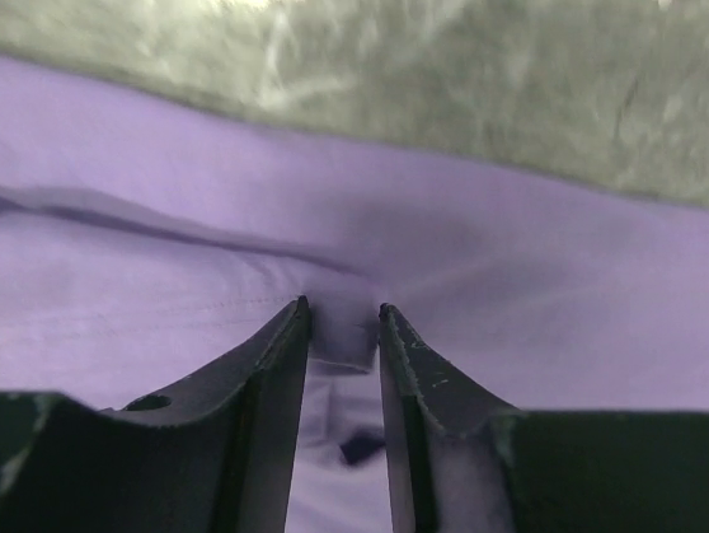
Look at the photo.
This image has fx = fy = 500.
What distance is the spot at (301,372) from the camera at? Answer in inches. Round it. I'd say 5 inches.
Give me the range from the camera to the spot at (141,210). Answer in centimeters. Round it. Around 16 centimeters.
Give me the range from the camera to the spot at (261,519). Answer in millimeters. Depth: 86 millimeters.
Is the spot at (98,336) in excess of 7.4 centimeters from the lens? yep
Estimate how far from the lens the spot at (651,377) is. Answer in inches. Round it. Around 8 inches.
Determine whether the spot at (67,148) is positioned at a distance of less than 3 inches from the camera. nope
